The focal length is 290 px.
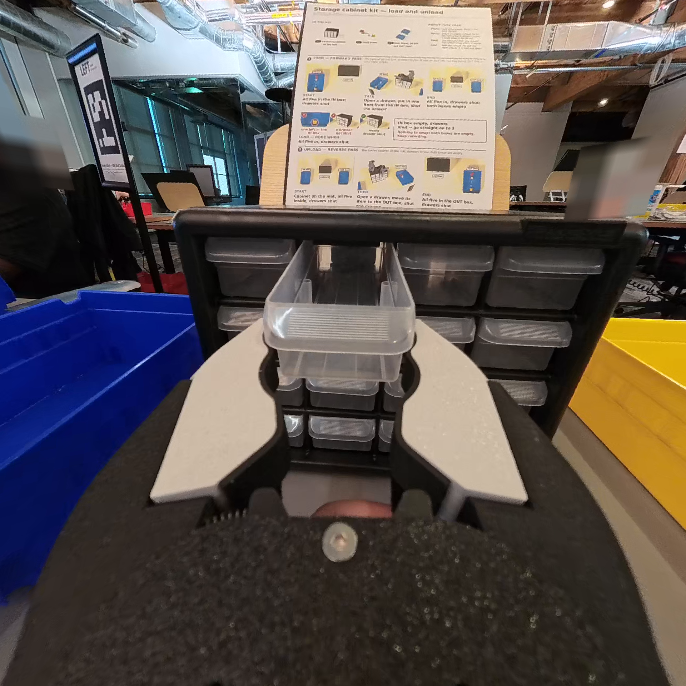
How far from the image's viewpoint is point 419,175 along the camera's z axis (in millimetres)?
393

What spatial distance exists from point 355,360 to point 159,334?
0.39m

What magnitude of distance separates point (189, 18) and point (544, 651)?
5569 millimetres

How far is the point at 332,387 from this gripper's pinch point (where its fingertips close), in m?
0.08

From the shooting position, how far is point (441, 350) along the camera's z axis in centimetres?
10.4

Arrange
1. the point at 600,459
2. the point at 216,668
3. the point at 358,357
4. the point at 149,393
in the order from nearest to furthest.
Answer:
the point at 216,668, the point at 358,357, the point at 149,393, the point at 600,459

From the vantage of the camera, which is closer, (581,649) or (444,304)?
(581,649)

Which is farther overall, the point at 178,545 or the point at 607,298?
the point at 607,298

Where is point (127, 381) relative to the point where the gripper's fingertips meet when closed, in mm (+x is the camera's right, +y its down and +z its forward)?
(-161, 38, 72)

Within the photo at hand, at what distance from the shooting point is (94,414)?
0.628ft

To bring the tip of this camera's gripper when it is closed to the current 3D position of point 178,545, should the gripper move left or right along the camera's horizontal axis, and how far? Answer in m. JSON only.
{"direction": "left", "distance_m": 0.027}

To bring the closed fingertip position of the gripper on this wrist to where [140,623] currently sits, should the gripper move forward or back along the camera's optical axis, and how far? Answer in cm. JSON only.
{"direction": "back", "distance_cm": 10.3}

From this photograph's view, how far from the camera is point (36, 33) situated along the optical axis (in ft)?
12.43

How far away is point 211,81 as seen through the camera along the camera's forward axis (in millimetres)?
4774

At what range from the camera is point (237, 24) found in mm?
3755

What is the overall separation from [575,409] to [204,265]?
1.345 feet

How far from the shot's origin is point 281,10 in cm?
381.3

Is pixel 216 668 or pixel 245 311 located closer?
pixel 216 668

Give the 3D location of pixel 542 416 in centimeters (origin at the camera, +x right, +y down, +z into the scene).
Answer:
(14.9, 5.5, 21.4)

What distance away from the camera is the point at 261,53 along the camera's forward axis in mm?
3909

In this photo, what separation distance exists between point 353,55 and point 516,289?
0.47 metres

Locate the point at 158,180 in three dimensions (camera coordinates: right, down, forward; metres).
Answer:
(-1.488, -1.307, 2.321)

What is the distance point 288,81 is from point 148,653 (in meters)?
6.26

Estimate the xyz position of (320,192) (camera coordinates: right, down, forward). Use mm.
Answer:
(-31, -210, 400)

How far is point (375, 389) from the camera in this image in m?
0.21

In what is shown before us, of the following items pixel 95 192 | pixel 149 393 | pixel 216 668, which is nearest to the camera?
pixel 216 668

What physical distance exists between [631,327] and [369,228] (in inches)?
14.32
